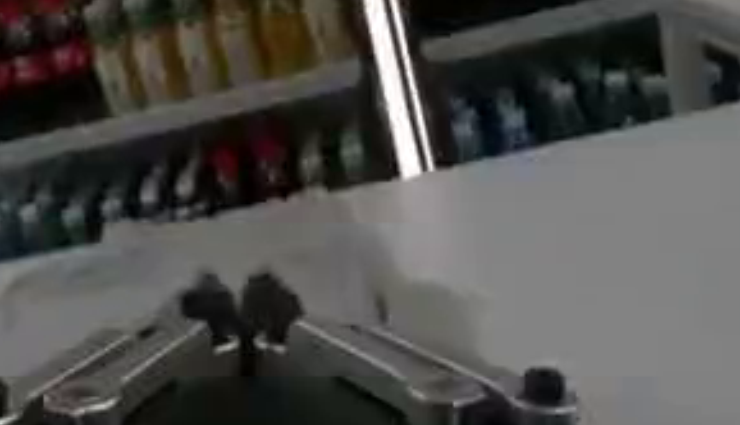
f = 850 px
1. From the camera's point of view, which is nearer: the surface at (620, 377) or the surface at (180, 108)?
A: the surface at (620, 377) B: the surface at (180, 108)
A
2. From the camera's point of view, which is nearer: the surface at (718, 316) or the surface at (282, 272)?
A: the surface at (282, 272) B: the surface at (718, 316)
B
3. From the camera's point of view, which is nearer: the surface at (183, 93) or the surface at (587, 367)?
A: the surface at (183, 93) B: the surface at (587, 367)
B
4. I'd like the distance from the camera to the surface at (88, 124).
A: 136.5 cm B: 297.3 cm C: 62.7 cm
A
5. What's the spatial distance between the surface at (180, 108) and the surface at (88, 124)?
A: 16.2 cm B: 40.3 cm C: 25.5 cm D: 63.7 cm
A
6. Checking: how far is the surface at (183, 93) from the surface at (282, 272)?
A: 154.3 cm B: 440.9 cm C: 91.3 cm D: 260.9 cm
C
